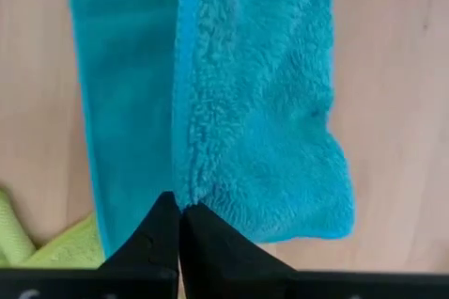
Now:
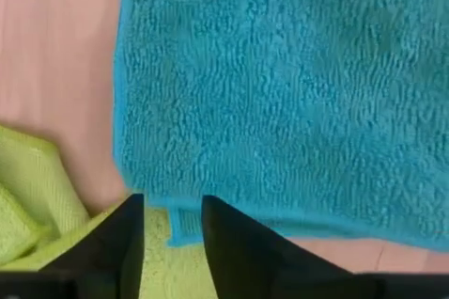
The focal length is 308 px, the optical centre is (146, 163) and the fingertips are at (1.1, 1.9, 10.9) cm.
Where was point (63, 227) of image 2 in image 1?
[14, 259]
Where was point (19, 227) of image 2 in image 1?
out of view
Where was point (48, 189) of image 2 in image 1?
out of view
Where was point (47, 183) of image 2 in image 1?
out of view
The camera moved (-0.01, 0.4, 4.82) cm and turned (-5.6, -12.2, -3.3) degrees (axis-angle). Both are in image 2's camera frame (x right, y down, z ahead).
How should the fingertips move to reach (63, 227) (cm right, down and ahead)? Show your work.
Match in image 1: (14, 259)
Lens distortion: small
Without the rotation = (14, 259) rotated by (5.6, 12.2, 3.3) degrees = (84, 217)
Parallax in x = 84 − 63 = 21 px
Pixels from centre = 84 − 146 = -62 px
Depth = (focal length × move right − pixels from centre × move ahead) / parallax = (308 × (-0.01) − (-62) × 4.82) / 21 = (-3.08 − (-298.84)) / 21 = 295.76 / 21 = 14.1 cm
Right of the camera = (x − centre x) × depth / focal length = (63 − 146) × 14.1 / 308 = -3.8 cm
Down from the camera = (y − centre y) × depth / focal length = (227 − 163) × 14.1 / 308 = 2.9 cm
From the fingertips = (right, down, depth) − fingertips = (-3.8, 2.9, 14.1) − (1.1, 1.9, 10.9) = (-4.9, 1.0, 3.2) cm
Between the fingers? no
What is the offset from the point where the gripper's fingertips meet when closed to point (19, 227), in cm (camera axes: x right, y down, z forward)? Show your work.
Match in image 1: out of view, so can't triangulate
Depth ≈ 15.1 cm
Right of the camera = (x − centre x) × depth / focal length = (19 − 146) × 15.1 / 308 = -6.2 cm
Down from the camera = (y − centre y) × depth / focal length = (227 − 163) × 15.1 / 308 = 3.1 cm
From the fingertips = (right, down, depth) − fingertips = (-6.2, 3.1, 15.1) − (1.1, 1.9, 10.9) = (-7.3, 1.2, 4.2) cm
Between the fingers? no
